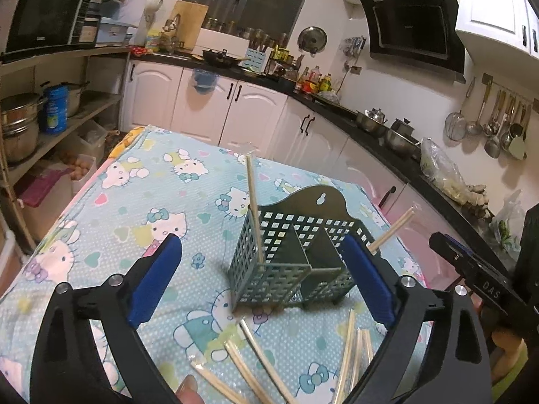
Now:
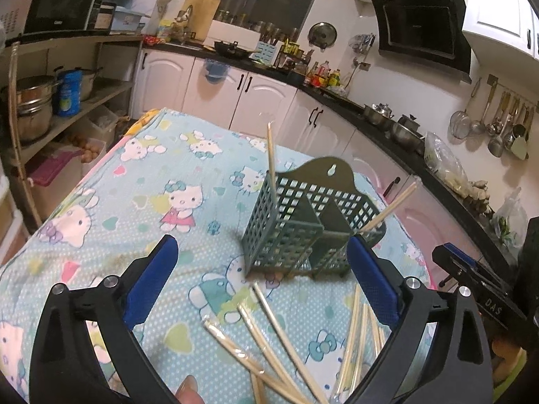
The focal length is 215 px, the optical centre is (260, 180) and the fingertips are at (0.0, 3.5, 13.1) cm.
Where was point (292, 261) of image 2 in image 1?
[280, 296]
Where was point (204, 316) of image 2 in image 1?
[190, 355]
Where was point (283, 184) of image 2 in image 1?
[267, 217]
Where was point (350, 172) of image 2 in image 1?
[341, 198]
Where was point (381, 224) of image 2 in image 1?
[376, 252]
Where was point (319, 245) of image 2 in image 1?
[309, 278]
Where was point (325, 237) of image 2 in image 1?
[313, 273]
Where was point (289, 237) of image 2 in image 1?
[275, 277]
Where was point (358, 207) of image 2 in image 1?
[351, 233]
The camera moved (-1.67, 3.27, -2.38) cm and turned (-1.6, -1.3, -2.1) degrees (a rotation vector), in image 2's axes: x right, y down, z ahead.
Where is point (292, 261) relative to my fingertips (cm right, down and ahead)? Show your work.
Match in image 1: (280, 296)
Lens distortion: too large to triangulate
Estimated depth ≈ 26.8 cm
Right of the camera ≈ 4.2 cm
Down from the camera ≈ 10.7 cm
Offset = (right, down, depth) - fingertips = (4.2, 10.7, 26.8) - (0.0, 3.5, 13.1) = (4.2, 7.2, 13.7) cm
Between the fingers? no
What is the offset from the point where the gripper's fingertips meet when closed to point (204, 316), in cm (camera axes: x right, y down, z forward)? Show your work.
Match in image 1: (190, 355)
Lens distortion: too large to triangulate
Estimated depth ≈ 19.6 cm
Right of the camera ≈ -6.2 cm
Down from the camera ≈ 14.9 cm
Offset = (right, down, depth) - fingertips = (-6.2, 14.9, 19.6) - (0.0, 3.5, 13.1) = (-6.2, 11.4, 6.5) cm
Between the fingers? no
